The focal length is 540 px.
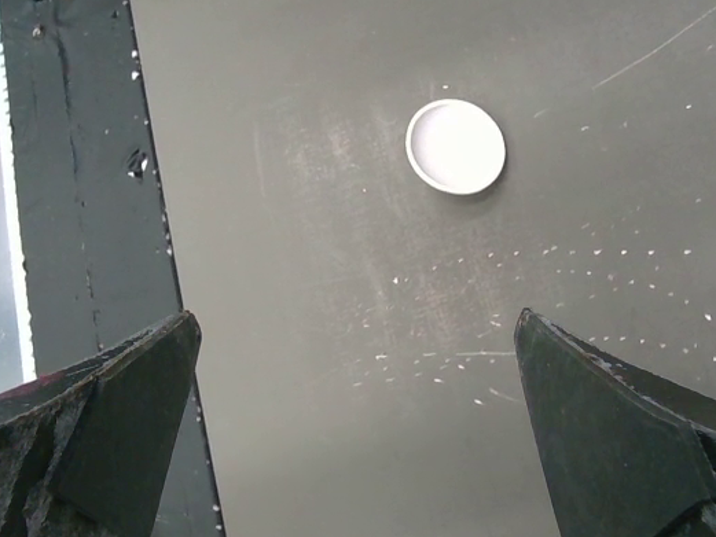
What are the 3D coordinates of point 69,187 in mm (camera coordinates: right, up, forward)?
(-199, 56, 372)

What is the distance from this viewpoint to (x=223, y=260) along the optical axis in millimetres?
328

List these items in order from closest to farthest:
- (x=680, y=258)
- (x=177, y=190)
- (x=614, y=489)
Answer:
1. (x=614, y=489)
2. (x=680, y=258)
3. (x=177, y=190)

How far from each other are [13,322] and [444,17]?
34.4 centimetres

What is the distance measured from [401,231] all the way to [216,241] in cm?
11.7

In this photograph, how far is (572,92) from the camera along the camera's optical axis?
0.898ft

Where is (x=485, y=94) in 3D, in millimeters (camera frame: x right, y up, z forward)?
(70, 95, 289)

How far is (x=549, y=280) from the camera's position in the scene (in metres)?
0.265

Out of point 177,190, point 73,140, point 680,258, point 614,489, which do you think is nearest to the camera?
point 614,489

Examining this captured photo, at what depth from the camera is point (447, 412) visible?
272 mm

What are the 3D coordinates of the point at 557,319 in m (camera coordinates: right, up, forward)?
(0.097, -0.025, 0.261)

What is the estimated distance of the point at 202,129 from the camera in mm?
348

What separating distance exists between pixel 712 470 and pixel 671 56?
0.259 meters

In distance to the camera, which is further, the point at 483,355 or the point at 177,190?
the point at 177,190

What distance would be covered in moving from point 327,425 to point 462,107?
18.4 cm

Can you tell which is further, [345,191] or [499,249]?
[345,191]

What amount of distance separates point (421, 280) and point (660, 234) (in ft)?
0.387

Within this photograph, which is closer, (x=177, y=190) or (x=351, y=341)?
(x=351, y=341)

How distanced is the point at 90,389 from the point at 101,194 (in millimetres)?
306

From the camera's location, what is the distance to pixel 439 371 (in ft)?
0.909

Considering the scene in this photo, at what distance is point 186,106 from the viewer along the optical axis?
35.4cm

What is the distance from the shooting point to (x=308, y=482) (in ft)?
0.956

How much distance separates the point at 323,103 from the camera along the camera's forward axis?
0.321 meters
